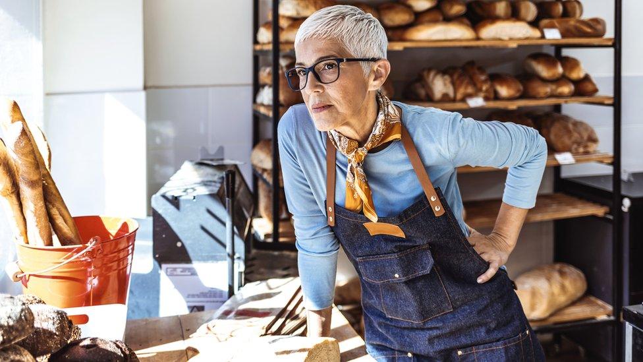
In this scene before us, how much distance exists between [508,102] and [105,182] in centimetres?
194

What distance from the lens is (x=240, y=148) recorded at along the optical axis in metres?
3.43

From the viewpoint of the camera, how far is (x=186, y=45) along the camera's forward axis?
326 cm

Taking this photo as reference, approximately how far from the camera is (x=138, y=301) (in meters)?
1.96

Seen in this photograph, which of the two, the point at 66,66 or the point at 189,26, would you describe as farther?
the point at 189,26

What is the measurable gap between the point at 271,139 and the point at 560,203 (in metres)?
1.64

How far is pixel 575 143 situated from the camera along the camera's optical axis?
3.44 meters

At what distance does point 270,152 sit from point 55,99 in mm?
1003

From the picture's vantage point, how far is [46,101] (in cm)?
252

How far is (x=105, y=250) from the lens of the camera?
4.55ft

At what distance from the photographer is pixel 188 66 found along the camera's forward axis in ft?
10.8

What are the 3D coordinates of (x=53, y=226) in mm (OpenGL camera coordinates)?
(-561, -95, -1384)

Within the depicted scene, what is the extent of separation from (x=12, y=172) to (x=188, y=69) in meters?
2.05

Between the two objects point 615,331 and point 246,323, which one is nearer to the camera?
point 246,323

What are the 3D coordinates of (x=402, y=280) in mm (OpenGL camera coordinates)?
(195, -240, -1599)

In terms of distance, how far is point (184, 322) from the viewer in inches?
65.2

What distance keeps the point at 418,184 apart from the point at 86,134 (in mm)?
1585

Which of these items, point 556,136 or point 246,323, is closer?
point 246,323

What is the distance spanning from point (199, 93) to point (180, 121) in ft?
0.56

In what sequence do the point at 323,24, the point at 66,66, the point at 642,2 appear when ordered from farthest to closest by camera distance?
the point at 642,2, the point at 66,66, the point at 323,24

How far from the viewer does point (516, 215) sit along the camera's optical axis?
69.0 inches

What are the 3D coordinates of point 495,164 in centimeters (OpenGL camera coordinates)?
(43, 4, -166)

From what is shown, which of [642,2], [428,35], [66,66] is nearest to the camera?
[66,66]
